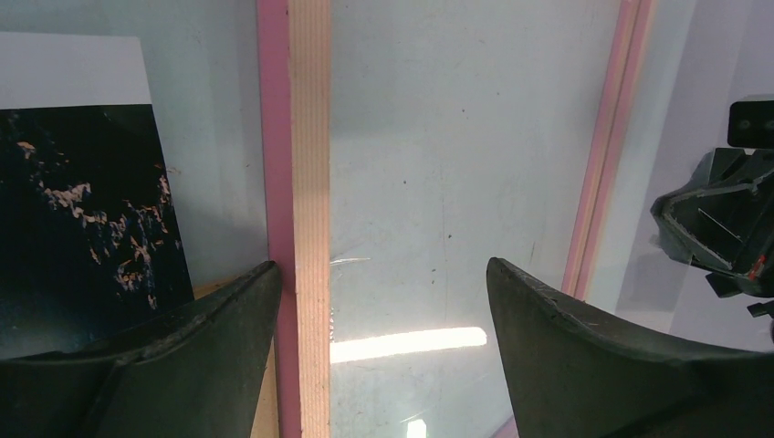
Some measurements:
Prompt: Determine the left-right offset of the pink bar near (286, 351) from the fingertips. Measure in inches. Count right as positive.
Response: -1.6

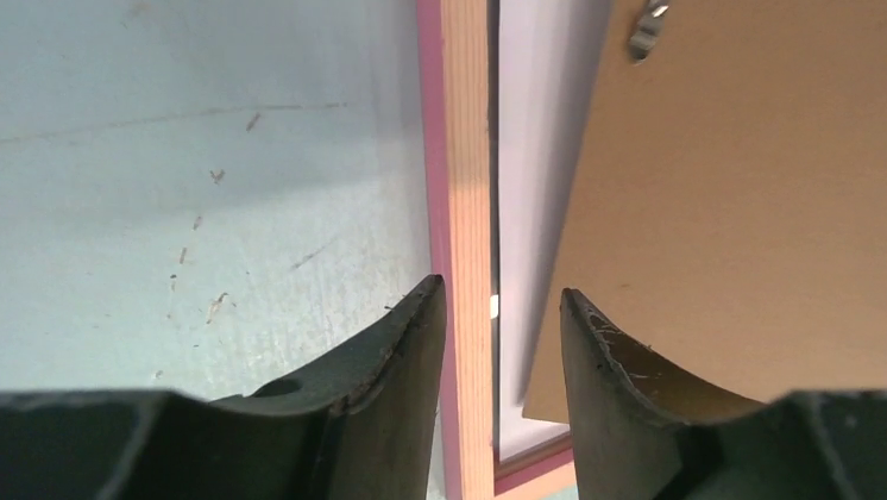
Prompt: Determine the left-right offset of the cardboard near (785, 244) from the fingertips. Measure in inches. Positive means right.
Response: +4.6

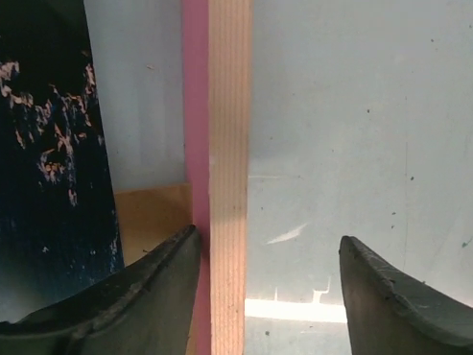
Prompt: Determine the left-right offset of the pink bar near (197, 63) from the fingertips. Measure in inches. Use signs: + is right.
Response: -0.9

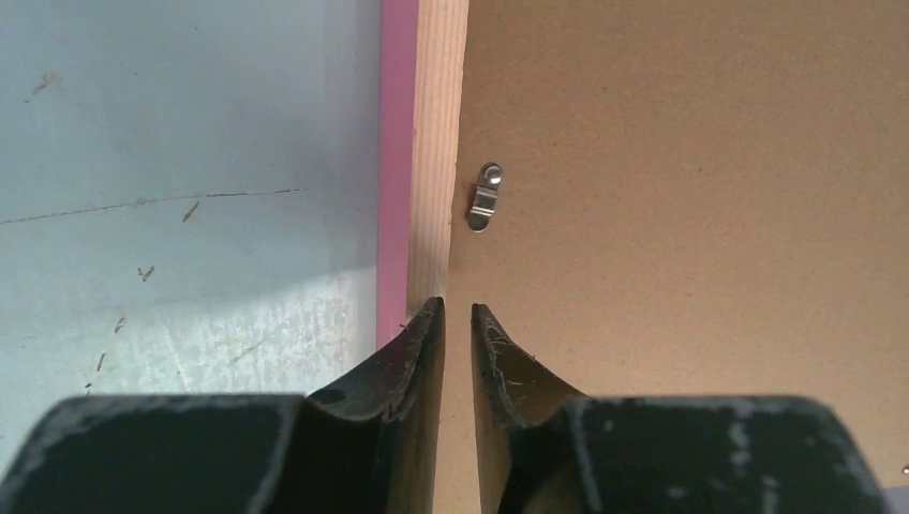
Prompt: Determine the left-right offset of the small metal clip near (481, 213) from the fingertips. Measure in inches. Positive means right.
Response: +0.4

